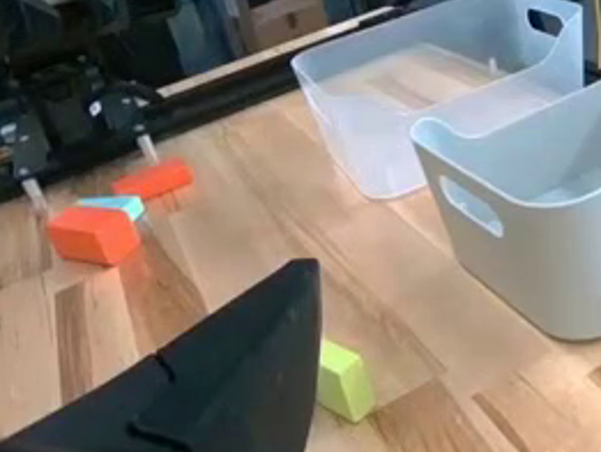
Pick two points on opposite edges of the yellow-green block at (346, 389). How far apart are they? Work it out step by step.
Actual span ≈ 3.1 cm
Opposite edges: (346, 349), (346, 418)
Span in the image = 418 − 349 = 69 px
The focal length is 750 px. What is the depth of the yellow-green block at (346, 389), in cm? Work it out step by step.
Distance = focal length × actual span ÷ span in the image = 750 × 3.1 ÷ 69 = 33.7 cm
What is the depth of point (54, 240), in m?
0.560
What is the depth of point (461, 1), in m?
0.675
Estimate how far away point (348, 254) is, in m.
0.470
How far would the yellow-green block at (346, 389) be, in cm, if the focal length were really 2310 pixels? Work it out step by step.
Distance = focal length × actual span ÷ span in the image = 2310 × 3.1 ÷ 69 = 103.8 cm
